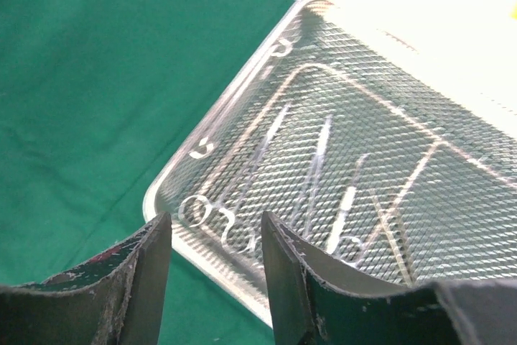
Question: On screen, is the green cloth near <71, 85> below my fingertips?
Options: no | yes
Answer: no

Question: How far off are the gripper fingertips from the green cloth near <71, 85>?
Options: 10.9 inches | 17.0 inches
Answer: 10.9 inches

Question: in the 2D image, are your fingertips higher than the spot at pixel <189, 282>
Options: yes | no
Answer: yes

